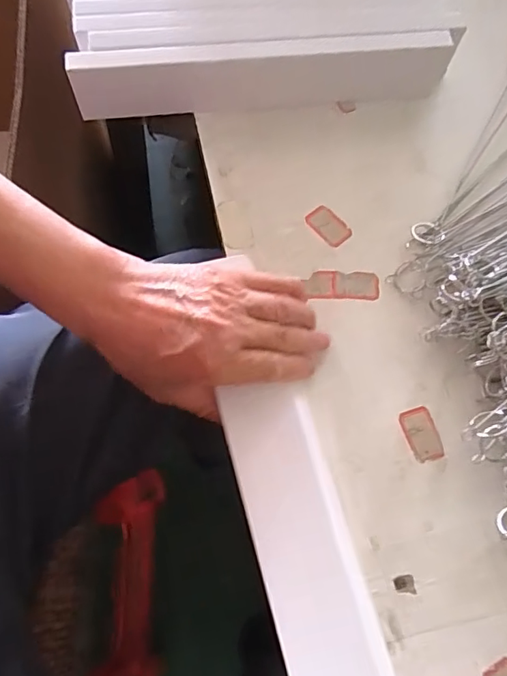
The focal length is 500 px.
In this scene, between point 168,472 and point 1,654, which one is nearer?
point 1,654

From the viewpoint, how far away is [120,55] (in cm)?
39.6

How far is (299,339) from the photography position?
1.125 feet

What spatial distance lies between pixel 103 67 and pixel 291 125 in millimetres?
160

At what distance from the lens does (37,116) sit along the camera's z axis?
102.6 cm

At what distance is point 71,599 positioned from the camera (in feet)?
1.637

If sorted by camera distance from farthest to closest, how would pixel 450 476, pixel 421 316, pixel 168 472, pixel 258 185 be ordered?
pixel 168 472 → pixel 258 185 → pixel 421 316 → pixel 450 476

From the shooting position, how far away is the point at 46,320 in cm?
41.5

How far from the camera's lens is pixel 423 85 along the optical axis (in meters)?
0.448

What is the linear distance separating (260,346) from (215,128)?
0.711 ft

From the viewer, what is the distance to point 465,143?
1.451 ft

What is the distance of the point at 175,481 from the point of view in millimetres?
1083

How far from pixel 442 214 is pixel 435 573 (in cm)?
26.9

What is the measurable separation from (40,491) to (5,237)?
0.213 metres

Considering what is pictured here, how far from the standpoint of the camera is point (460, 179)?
1.401 ft

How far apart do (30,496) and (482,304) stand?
375 mm

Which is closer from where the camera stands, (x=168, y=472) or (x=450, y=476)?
(x=450, y=476)

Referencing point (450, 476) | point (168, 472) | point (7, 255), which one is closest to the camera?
point (7, 255)

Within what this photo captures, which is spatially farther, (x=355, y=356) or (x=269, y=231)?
(x=269, y=231)

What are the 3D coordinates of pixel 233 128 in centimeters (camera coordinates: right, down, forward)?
(-1.7, -18.0, 43.3)

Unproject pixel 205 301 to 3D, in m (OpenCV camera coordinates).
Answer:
(-0.030, -0.023, 0.312)

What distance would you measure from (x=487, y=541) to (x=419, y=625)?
69mm

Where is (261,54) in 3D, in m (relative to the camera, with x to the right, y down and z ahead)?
(0.006, -0.227, 0.406)
